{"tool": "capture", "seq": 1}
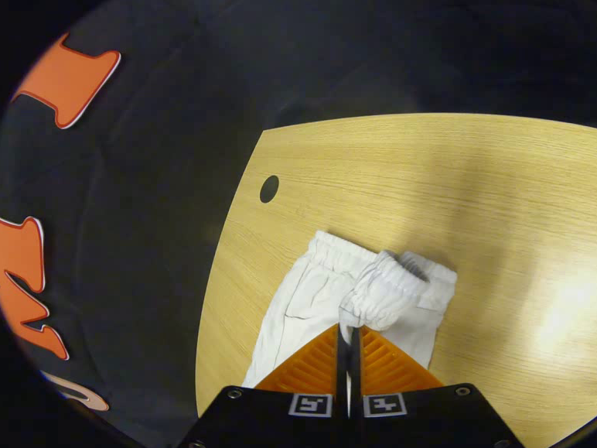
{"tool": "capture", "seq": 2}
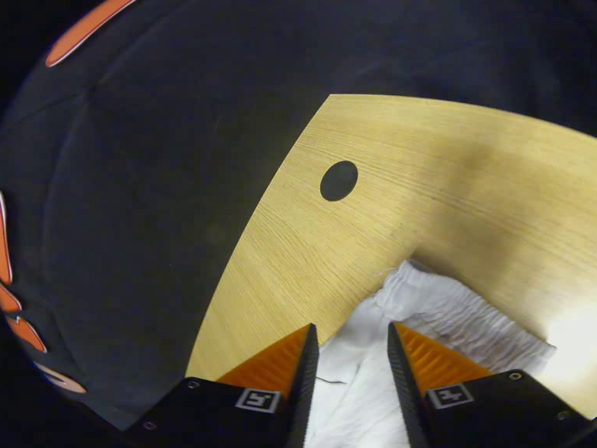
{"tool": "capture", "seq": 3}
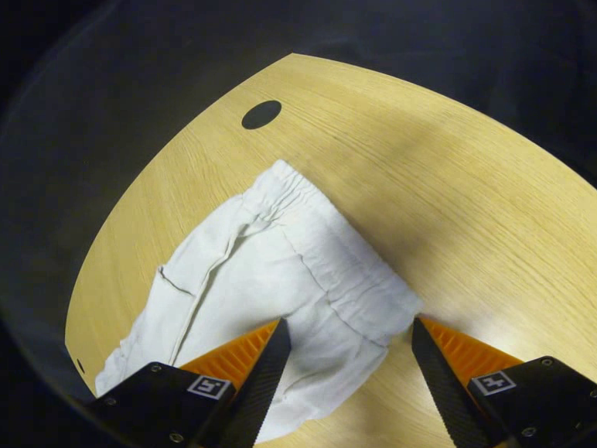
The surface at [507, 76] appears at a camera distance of 266 millimeters.
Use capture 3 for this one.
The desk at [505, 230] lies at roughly 129 millimeters from the camera.
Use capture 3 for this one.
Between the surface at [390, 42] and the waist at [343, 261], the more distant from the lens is the surface at [390, 42].
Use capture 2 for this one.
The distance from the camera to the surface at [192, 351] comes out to 456 millimeters.
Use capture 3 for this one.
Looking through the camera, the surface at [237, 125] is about 292 millimeters away.
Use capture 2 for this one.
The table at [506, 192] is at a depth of 148 millimeters.
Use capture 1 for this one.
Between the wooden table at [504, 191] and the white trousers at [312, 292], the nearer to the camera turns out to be the wooden table.
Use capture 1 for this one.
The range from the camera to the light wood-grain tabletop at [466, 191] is 180 millimeters.
